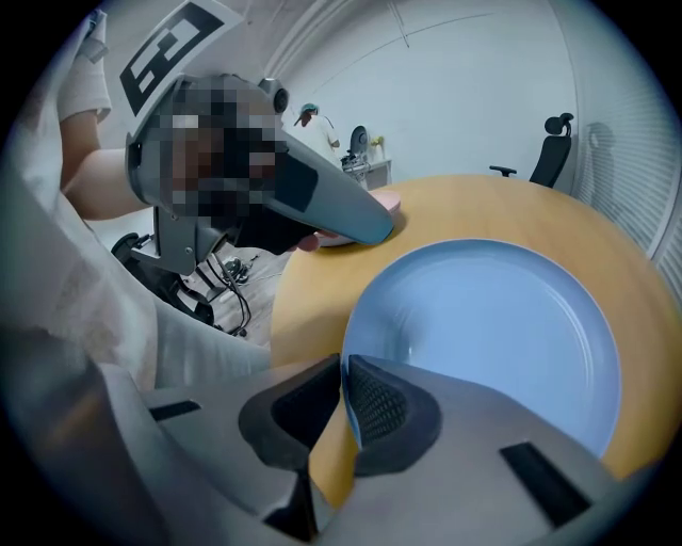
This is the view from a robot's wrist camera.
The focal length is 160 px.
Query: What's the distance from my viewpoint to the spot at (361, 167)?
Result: 165.6 cm
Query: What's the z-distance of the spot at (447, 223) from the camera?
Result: 29.4 cm
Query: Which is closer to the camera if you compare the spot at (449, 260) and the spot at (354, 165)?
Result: The spot at (449, 260)
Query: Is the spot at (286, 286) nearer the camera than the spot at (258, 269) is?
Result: Yes
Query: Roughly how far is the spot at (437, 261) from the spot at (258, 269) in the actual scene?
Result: 266.3 cm
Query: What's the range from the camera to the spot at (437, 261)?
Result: 17.1 cm
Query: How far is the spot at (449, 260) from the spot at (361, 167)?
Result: 193.5 cm
